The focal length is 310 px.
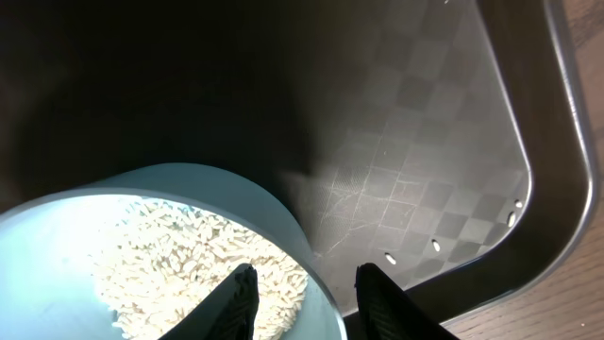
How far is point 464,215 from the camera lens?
13.2 centimetres

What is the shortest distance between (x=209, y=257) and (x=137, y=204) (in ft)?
0.115

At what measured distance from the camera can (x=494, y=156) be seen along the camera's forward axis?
121 millimetres

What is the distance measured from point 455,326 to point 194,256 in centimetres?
14.0

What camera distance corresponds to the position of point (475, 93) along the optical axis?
0.111m

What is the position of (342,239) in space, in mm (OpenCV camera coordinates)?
(17, 30, 136)

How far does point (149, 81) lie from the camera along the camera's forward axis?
0.357 ft

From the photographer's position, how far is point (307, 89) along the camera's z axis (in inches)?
4.33

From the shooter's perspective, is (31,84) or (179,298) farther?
(179,298)

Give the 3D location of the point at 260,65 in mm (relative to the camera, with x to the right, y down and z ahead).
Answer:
(-15, -37, 107)

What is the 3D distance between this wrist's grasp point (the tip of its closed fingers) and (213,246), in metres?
0.047

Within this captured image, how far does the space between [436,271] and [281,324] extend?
76 millimetres

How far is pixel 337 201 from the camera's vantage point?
0.421 feet

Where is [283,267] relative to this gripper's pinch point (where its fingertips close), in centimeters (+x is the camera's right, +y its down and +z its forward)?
(-0.8, 0.7, 3.5)

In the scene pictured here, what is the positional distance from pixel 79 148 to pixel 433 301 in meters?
0.165

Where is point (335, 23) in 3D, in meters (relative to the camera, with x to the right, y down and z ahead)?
(0.010, -0.049, 0.102)

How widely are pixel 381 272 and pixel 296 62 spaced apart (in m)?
0.073

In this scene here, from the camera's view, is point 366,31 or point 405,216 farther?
point 405,216

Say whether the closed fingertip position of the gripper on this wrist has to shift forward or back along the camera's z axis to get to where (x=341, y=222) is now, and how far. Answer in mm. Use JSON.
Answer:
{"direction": "forward", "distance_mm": 37}

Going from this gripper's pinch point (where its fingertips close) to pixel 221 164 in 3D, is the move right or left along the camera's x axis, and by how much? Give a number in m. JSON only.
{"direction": "left", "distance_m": 0.032}

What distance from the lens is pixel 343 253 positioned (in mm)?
139

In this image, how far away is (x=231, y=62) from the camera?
0.106 m

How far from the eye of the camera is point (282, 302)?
136mm

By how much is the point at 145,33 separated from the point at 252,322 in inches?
3.92

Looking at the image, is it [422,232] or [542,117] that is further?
[422,232]
